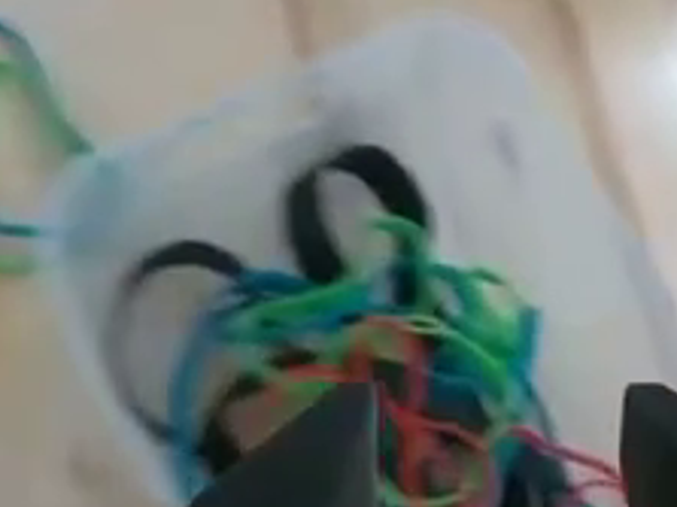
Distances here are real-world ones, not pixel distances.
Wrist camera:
(1) How much is the distance from the spot at pixel (289, 253) to the spot at pixel (405, 153)? Reply in plain English.
Solution: Measured point to point, the spot at pixel (289, 253) and the spot at pixel (405, 153) are 6.0 centimetres apart.
(2) Checking: how far is the spot at pixel (636, 204) from my camera right now? Reply in plain English.
Solution: The z-distance from the camera to the spot at pixel (636, 204) is 37.0 centimetres.
(3) Which is nearest the camera out of the spot at pixel (420, 183) and the spot at pixel (25, 469)? Reply in plain English.
Solution: Weighing the spot at pixel (420, 183) against the spot at pixel (25, 469) for camera distance, the nearer is the spot at pixel (25, 469).
(4) The spot at pixel (289, 253) closer than 20 centimetres to the lens? Return a boolean.
Solution: False
(5) Which would the camera see as farther away: the spot at pixel (648, 329) or the spot at pixel (16, 198)? Reply in plain English.
Solution: Of the spot at pixel (648, 329) and the spot at pixel (16, 198), the more remote from the camera is the spot at pixel (648, 329).
(6) Please determine how far apart the spot at pixel (636, 204) and the spot at pixel (648, 329) are. Reply in plain English.
Solution: distance from the spot at pixel (636, 204) to the spot at pixel (648, 329) is roughly 5.0 centimetres
(7) Need depth of the spot at pixel (405, 153) from the camera. Reply in plain English.
Solution: From the lens, the spot at pixel (405, 153) is about 34.8 centimetres away.
